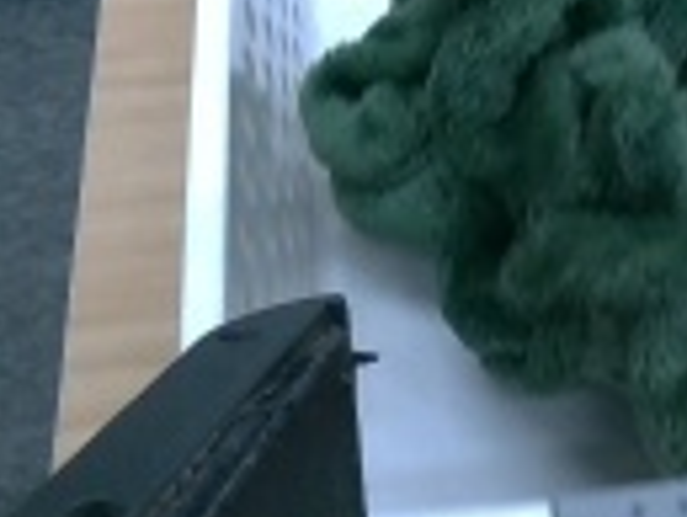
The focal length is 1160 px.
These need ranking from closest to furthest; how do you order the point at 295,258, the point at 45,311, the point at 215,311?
the point at 215,311, the point at 295,258, the point at 45,311

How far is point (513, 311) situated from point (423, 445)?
48mm

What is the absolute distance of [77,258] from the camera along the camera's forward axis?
282mm

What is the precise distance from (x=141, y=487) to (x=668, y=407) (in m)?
0.127

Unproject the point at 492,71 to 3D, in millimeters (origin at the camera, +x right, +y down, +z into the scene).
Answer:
(25, -31, 195)

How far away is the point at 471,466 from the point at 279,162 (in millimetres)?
72

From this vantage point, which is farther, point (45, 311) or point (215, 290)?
point (45, 311)

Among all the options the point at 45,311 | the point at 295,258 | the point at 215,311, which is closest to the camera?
the point at 215,311

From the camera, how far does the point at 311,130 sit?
255 mm

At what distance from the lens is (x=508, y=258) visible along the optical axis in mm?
199

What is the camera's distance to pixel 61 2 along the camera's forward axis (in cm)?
133.8

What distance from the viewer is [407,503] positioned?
0.230 meters

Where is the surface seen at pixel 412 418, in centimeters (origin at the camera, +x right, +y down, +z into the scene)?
(1.5, 3.3, 24.2)

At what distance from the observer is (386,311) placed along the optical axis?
260mm

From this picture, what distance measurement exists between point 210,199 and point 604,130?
63mm

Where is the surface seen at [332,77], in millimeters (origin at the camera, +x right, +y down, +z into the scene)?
(-1, -39, 256)

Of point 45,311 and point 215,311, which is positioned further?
point 45,311

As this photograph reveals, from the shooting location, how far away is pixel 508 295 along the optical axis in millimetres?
199

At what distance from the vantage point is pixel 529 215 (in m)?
0.197

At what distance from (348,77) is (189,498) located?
19.0cm

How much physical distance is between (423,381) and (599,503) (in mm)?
102

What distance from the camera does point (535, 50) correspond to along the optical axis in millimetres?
193
